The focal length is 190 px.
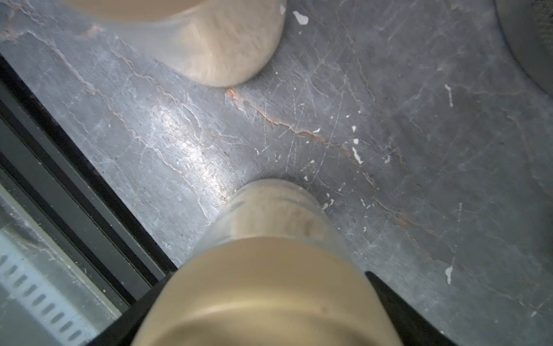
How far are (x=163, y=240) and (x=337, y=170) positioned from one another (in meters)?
0.154

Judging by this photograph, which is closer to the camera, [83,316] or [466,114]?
[466,114]

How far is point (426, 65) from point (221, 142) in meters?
0.155

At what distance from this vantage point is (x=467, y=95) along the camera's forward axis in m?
0.138

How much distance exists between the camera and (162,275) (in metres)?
0.169

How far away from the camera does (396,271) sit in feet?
0.538

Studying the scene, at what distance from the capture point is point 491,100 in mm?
138

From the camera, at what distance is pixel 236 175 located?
153mm

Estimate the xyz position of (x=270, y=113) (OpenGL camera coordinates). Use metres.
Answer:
(-0.001, 0.041, -0.144)

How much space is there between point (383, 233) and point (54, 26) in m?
0.286

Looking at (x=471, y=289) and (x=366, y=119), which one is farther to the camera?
(x=471, y=289)

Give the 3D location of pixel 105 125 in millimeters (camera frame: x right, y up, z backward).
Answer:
(-127, 34, -149)

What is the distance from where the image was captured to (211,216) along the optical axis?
160 mm

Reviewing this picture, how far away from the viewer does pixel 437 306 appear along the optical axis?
0.169 m

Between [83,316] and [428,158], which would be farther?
[83,316]

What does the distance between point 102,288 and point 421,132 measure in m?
0.291

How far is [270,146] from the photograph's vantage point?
0.148 m
